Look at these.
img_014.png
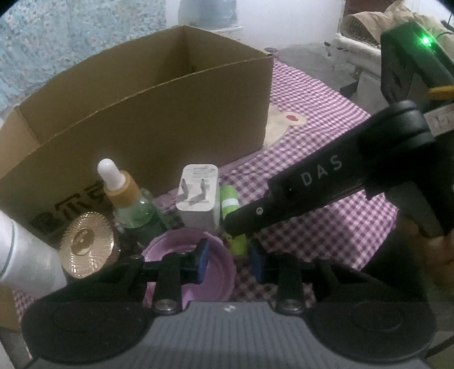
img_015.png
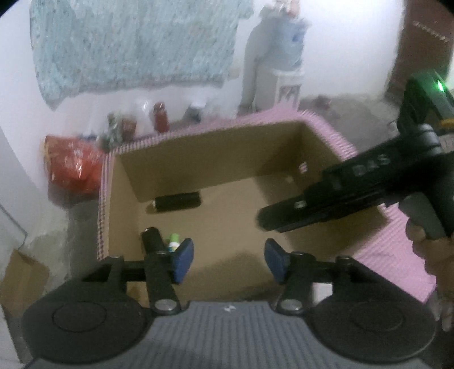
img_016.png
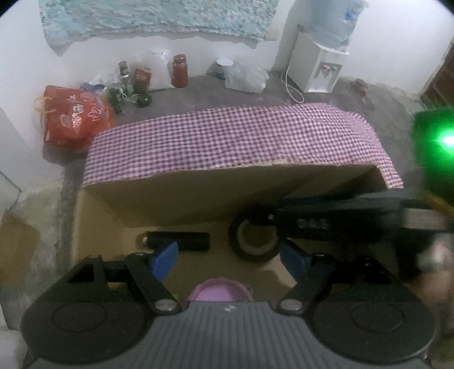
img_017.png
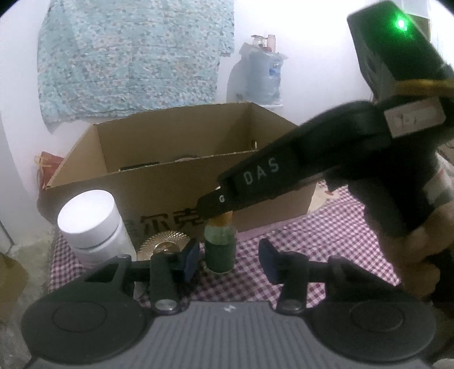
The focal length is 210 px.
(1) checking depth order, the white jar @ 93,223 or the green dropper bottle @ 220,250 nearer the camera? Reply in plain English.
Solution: It looks like the white jar is nearer.
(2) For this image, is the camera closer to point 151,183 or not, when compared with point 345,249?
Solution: Yep
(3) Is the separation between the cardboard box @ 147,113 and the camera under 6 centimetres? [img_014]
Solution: Nope
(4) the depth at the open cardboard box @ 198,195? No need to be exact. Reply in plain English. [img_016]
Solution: It's 22 centimetres away.
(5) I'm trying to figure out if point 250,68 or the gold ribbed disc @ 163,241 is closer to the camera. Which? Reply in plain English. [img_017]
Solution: The nearer one is the gold ribbed disc @ 163,241.
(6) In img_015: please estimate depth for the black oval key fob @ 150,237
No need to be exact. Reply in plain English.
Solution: That's 30 centimetres.
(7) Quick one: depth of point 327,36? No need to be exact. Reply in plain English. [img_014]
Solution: 192 centimetres from the camera.
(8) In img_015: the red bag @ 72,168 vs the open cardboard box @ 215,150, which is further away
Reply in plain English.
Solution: Farther: the red bag
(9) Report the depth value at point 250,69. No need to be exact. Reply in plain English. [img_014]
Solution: Estimated at 15 centimetres.
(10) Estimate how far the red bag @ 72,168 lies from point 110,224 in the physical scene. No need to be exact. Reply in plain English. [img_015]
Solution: About 77 centimetres.
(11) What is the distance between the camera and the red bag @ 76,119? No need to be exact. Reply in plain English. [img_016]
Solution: Approximately 63 centimetres.
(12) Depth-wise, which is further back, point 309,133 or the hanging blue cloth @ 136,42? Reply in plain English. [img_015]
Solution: The hanging blue cloth @ 136,42.
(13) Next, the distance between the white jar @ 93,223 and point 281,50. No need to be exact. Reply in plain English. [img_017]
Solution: Looks like 185 centimetres.
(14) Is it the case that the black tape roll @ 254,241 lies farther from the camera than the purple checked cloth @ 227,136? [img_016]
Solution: Nope
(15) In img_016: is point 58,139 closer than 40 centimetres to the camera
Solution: Nope
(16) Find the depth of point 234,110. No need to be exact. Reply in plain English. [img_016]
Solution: The camera is 38 centimetres from point 234,110.
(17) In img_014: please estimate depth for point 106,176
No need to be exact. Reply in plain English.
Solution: Depth: 10 centimetres.
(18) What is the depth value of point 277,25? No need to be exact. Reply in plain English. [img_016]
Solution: 97 centimetres from the camera.
